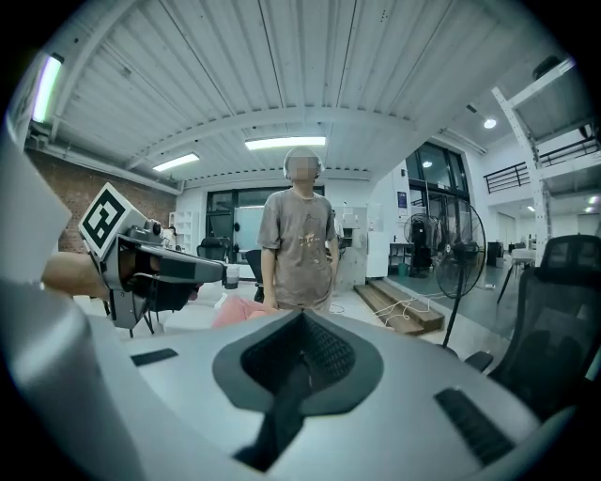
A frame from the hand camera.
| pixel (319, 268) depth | 0.77 meters |
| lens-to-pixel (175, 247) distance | 3.27 meters |
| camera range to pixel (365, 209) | 3.10 meters |
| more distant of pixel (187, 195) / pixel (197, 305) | pixel (187, 195) |
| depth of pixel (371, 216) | 3.20 meters |
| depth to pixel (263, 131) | 2.04 meters |
